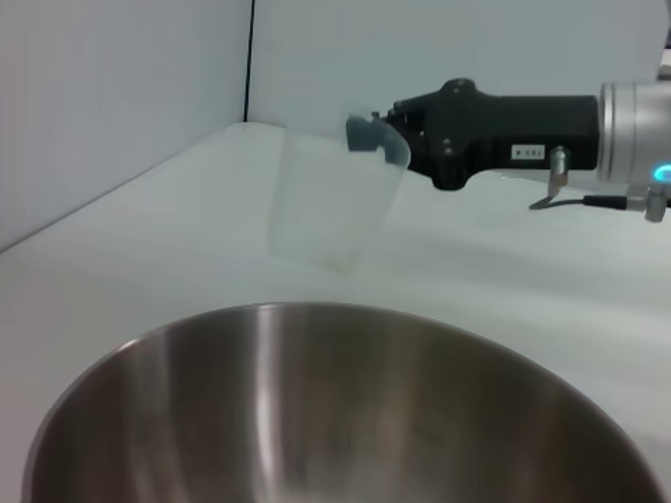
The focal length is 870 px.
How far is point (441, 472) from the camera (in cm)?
39.2
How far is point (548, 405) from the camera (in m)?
0.372
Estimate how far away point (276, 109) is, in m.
0.940
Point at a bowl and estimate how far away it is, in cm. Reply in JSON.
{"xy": [233, 417], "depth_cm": 39.0}
